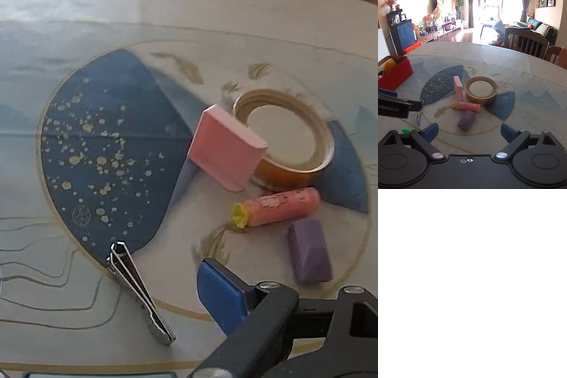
Measure how far the spot at (0, 326) and the purple block @ (309, 250) are from each other. Measure in millimetres.

It's about 172 mm.

What's the range from the camera to the purple block @ (309, 250), in millimetres?

Its depth is about 219 mm.

what is distance of the spot at (175, 253) to the camera
Measure in millimetres.

That's 213 mm.

Estimate the camera's range to the silver nail clipper @ (140, 298). Measure in millimetres.

Close to 191 mm.

Which lies at a shorter distance from the camera: the spot at (217, 276) or the spot at (293, 92)?

The spot at (217, 276) is nearer.

Can you tell how far the spot at (0, 326) is from the camera, in millimetres?

Around 164 mm.

